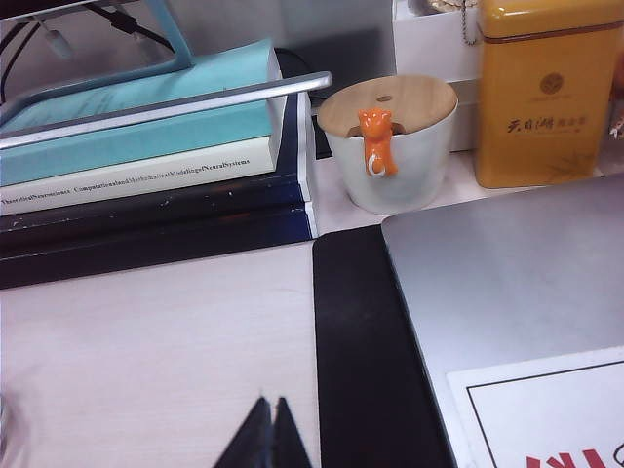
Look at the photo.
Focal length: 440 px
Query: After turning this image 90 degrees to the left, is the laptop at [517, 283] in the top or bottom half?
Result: top
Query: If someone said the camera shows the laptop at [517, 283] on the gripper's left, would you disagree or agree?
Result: disagree
